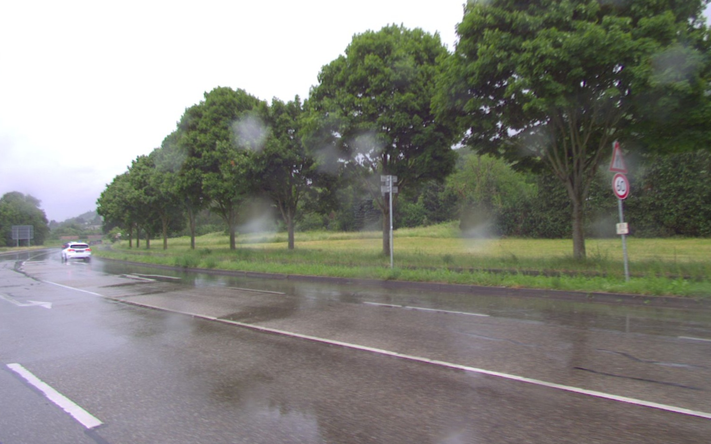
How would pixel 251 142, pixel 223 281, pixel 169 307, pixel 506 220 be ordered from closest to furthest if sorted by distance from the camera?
pixel 169 307, pixel 223 281, pixel 251 142, pixel 506 220

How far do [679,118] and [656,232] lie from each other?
31.0 meters

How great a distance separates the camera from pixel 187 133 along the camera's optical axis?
3703 cm

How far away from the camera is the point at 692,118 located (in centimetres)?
1294

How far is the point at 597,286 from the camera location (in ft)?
34.7

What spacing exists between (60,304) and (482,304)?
10641 millimetres

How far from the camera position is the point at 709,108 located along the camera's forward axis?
1270cm

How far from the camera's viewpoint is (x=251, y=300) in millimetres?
11557

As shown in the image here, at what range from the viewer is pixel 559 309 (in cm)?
1094

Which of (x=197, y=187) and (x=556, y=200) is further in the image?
(x=556, y=200)

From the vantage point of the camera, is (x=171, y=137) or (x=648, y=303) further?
(x=171, y=137)

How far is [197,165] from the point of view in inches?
1387

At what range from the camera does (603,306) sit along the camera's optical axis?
10.3 m

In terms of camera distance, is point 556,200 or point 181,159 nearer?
point 181,159

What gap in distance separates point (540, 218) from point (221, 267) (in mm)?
34580

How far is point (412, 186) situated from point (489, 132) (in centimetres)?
645

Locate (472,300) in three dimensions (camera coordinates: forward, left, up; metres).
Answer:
(12.52, -3.17, -2.06)

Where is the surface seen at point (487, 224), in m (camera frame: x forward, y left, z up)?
(51.38, -14.67, -0.30)

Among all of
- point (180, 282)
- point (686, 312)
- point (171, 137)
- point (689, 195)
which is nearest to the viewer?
point (686, 312)

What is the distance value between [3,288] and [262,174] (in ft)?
44.0

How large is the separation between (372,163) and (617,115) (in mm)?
9911

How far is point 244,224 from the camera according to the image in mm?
38594

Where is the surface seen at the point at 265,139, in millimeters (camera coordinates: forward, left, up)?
(27157, 5195, 4603)
